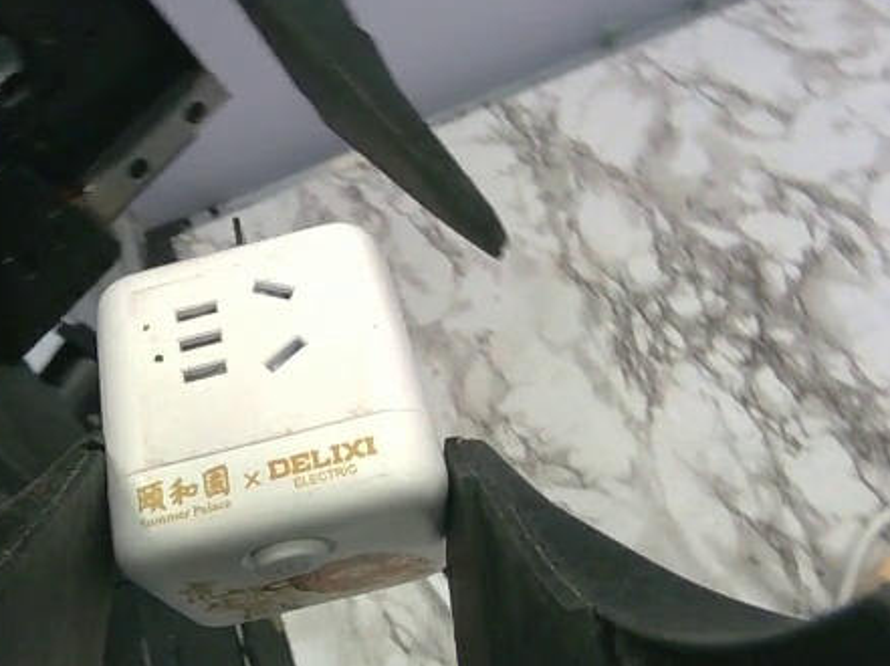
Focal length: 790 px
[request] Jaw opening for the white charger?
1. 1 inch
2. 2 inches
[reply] 2
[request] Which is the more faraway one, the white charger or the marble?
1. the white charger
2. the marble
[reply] 2
